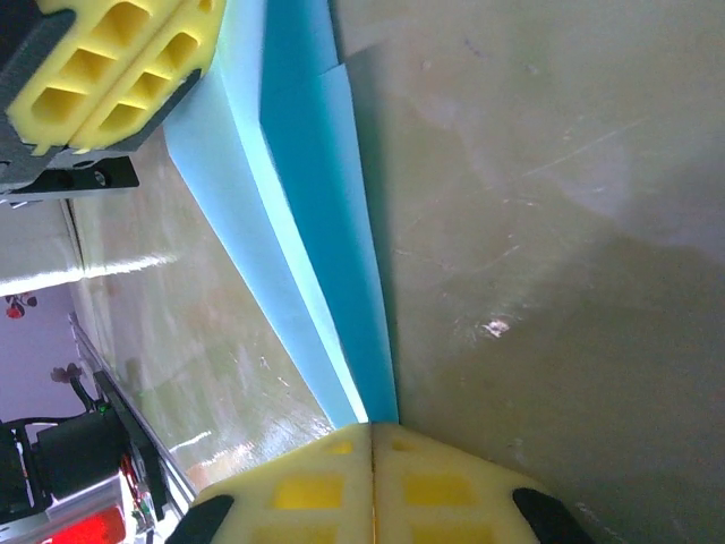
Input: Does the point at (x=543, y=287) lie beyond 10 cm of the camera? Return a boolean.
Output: false
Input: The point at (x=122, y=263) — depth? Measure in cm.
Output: 26.8 cm
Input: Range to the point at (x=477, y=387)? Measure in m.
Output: 0.073 m
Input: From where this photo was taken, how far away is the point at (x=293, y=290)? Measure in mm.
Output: 111 mm
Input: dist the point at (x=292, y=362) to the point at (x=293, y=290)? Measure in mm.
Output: 23 mm
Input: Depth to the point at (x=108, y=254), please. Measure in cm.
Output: 29.9 cm
